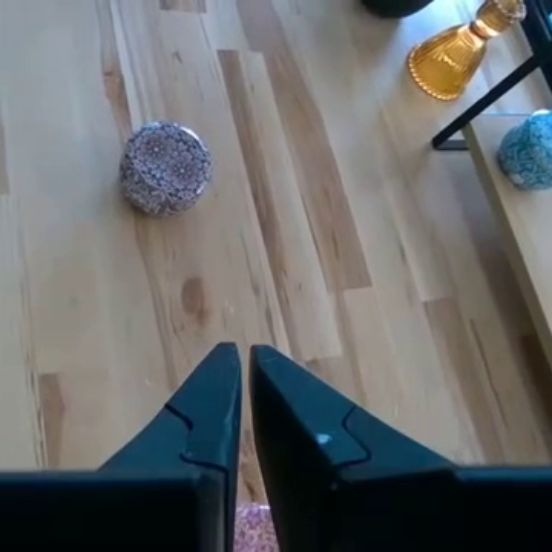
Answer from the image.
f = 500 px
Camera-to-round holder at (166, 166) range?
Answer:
approximately 34.0 cm
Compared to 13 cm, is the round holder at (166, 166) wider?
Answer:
no
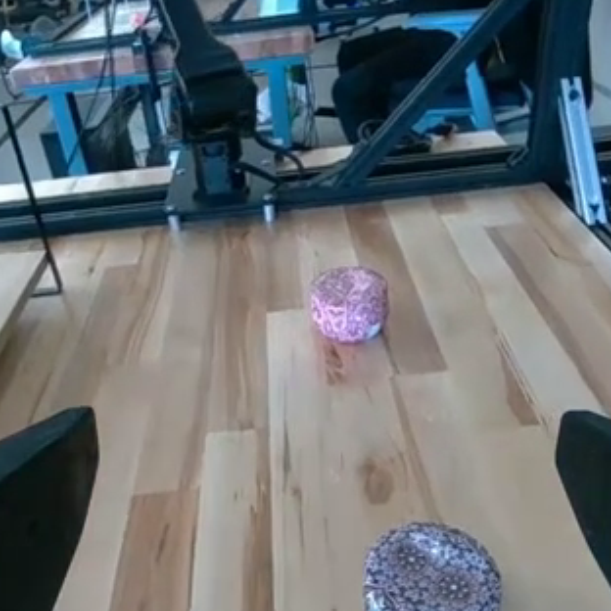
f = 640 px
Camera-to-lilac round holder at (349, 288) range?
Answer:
approximately 50.1 cm
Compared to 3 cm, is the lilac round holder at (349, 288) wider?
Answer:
yes
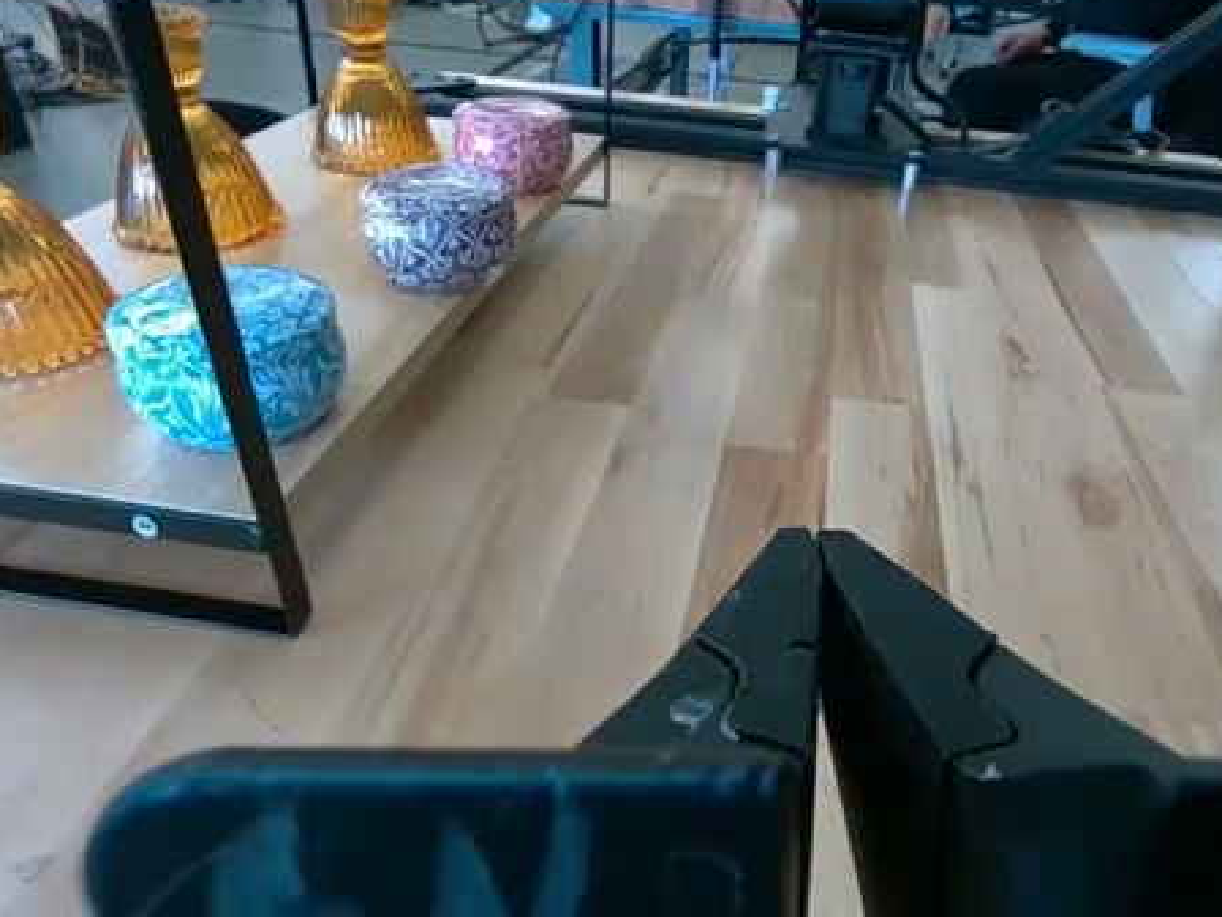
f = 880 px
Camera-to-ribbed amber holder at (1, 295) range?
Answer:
approximately 28.6 cm
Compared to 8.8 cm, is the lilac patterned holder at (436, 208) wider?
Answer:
no
